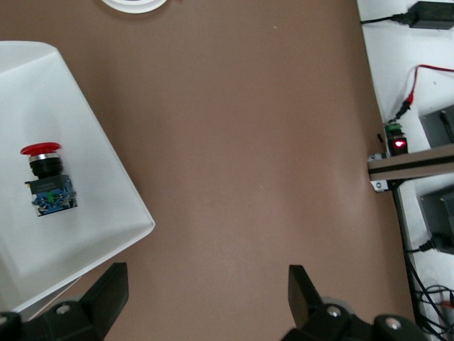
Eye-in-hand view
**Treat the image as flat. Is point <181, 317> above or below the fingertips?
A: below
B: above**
A: below

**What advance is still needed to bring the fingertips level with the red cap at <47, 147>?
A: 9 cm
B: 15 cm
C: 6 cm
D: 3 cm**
B: 15 cm

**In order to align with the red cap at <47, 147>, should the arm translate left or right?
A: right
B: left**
B: left

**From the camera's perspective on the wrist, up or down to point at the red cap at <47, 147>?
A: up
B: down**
A: up

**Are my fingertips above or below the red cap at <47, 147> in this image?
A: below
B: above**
A: below

